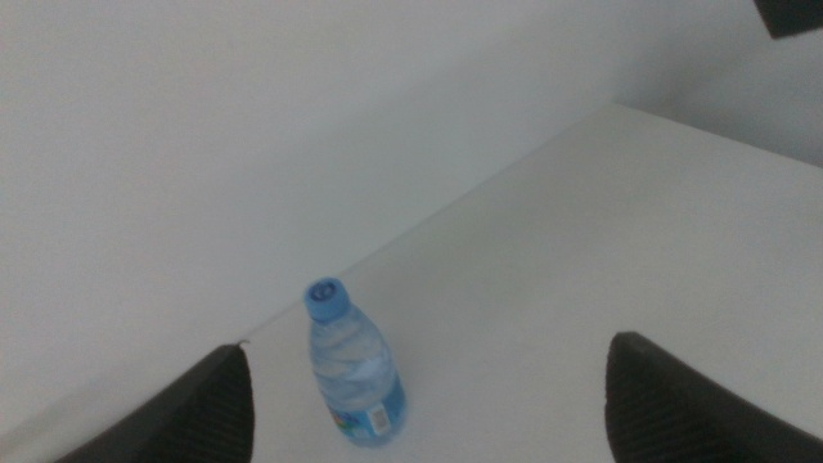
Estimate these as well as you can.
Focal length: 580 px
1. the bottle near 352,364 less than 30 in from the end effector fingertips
yes
